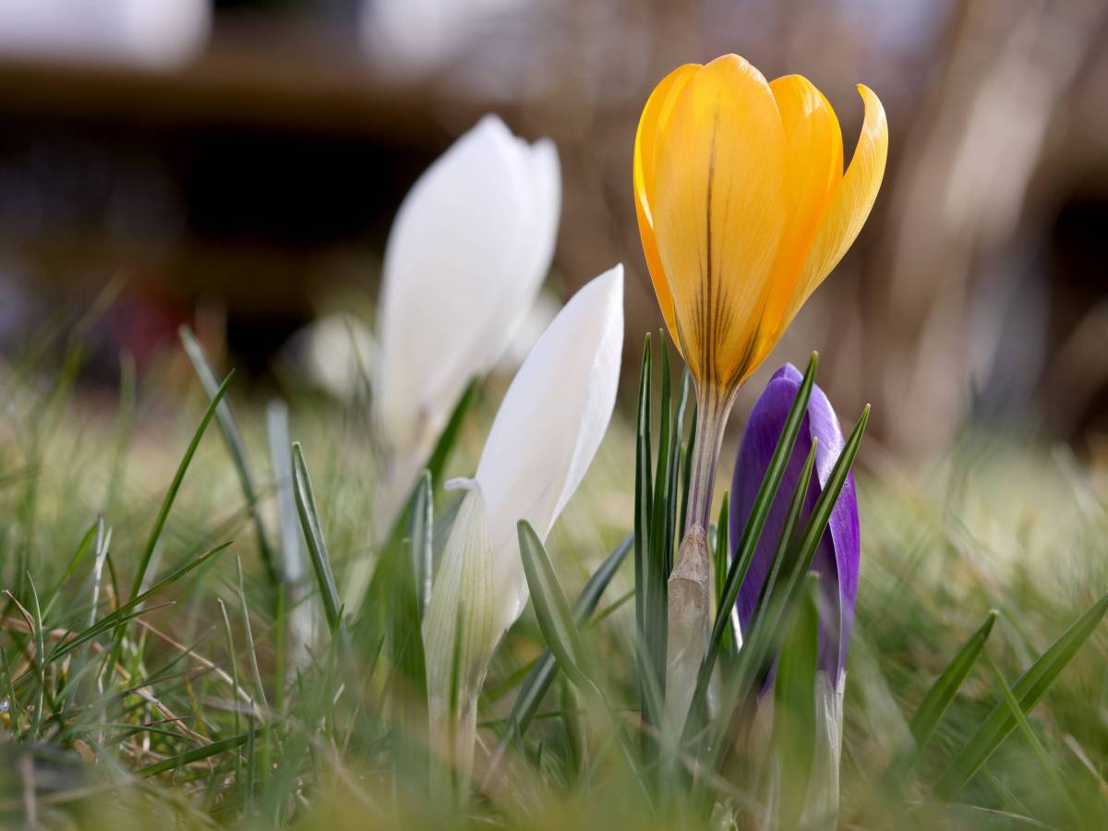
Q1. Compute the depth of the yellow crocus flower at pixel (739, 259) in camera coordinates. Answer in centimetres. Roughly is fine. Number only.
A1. 17

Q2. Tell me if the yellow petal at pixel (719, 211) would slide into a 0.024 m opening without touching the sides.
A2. yes

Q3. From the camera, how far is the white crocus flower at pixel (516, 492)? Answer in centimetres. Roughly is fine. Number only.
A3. 18

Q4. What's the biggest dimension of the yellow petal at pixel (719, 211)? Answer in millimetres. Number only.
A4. 34

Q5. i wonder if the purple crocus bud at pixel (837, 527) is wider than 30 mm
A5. no

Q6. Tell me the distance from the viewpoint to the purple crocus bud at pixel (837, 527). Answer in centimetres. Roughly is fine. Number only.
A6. 18

